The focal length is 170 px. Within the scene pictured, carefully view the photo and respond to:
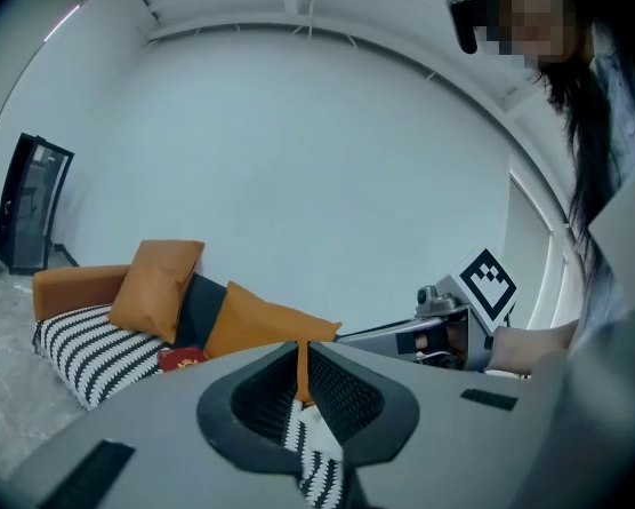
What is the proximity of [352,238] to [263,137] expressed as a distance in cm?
75.4

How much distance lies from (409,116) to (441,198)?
0.572 metres

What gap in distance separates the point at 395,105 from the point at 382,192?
647 millimetres

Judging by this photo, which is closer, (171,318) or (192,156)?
(171,318)

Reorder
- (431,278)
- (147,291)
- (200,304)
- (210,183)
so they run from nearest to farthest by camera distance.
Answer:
(147,291)
(200,304)
(210,183)
(431,278)

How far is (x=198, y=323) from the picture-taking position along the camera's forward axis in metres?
0.715

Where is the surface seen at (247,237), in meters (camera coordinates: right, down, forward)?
(-0.362, -0.090, 0.848)

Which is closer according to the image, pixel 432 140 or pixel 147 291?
pixel 147 291

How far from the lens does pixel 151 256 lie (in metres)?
0.614

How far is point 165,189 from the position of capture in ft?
2.614

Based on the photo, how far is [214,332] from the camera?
635 millimetres

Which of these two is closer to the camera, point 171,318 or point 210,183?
point 171,318

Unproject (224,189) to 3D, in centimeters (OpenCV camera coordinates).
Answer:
(-50.3, -35.9, 83.4)

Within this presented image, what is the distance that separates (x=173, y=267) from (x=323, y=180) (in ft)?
2.816

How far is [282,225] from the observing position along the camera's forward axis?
2.823 feet

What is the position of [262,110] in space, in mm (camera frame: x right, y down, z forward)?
(-320, -876, 838)

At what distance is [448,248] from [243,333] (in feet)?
3.944

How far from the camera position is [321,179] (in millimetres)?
870

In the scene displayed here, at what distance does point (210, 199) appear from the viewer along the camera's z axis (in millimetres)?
828

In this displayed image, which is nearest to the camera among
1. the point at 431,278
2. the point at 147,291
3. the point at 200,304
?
the point at 147,291

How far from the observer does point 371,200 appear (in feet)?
2.926

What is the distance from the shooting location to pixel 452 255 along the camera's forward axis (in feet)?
3.107

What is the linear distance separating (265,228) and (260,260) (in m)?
0.167
